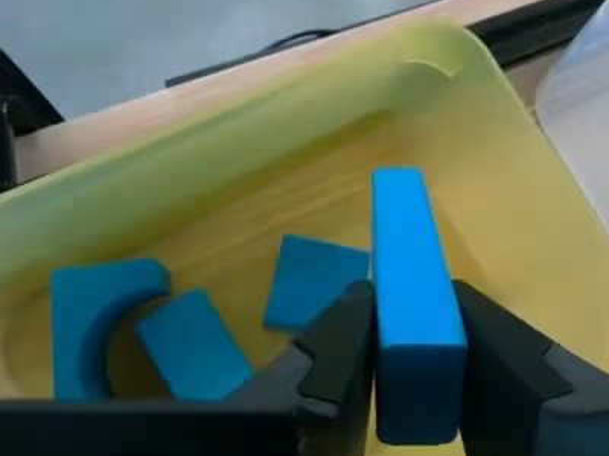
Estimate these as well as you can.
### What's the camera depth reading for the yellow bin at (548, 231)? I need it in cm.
15.4 centimetres.

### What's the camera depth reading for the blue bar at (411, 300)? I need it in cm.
8.7 centimetres.

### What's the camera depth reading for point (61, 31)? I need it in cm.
113.1 centimetres.

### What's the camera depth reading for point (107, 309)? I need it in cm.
15.5 centimetres.

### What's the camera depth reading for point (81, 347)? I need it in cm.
15.3 centimetres.

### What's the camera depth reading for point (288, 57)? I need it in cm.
20.9 centimetres.

